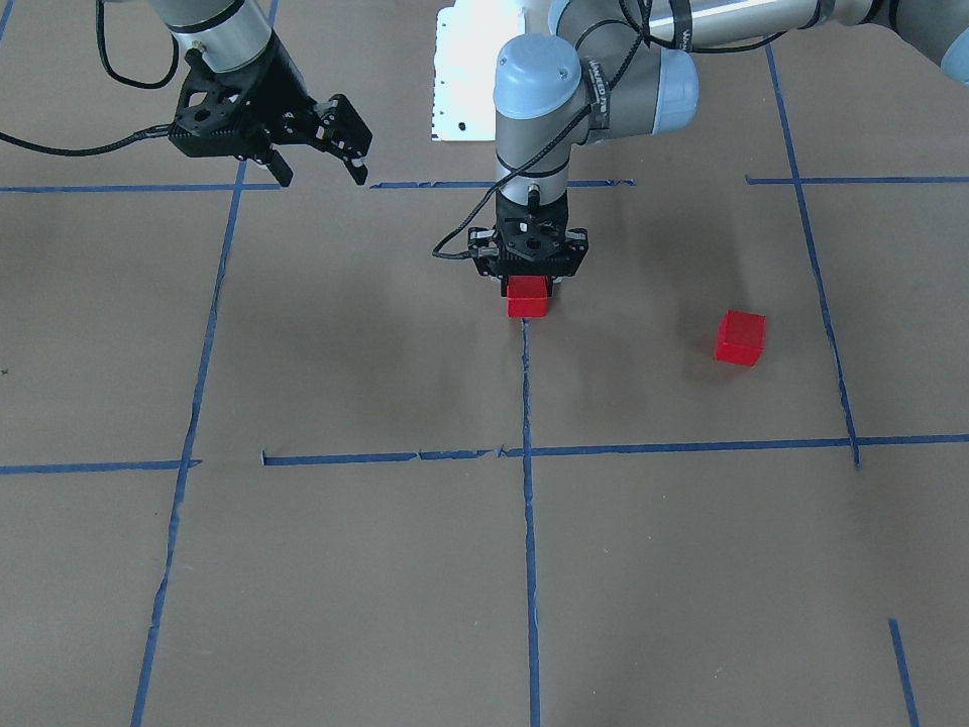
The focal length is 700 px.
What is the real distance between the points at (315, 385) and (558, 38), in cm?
49.7
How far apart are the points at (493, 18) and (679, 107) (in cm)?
40.1
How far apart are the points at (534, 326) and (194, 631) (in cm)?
51.3
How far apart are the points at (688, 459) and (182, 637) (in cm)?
59.0
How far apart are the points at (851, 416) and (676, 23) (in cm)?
50.7
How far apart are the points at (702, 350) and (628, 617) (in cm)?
34.3
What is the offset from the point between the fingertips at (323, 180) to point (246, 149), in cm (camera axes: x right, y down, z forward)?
-0.4, 2.0, -17.0
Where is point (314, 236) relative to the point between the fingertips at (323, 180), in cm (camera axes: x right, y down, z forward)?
-7.8, 2.8, 18.1
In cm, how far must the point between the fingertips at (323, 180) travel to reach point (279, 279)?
21.3
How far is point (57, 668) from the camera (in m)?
0.722
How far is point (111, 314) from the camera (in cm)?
88.4
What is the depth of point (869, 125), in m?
1.070
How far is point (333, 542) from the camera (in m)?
0.781
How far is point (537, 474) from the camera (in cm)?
82.4
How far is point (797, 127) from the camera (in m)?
1.064
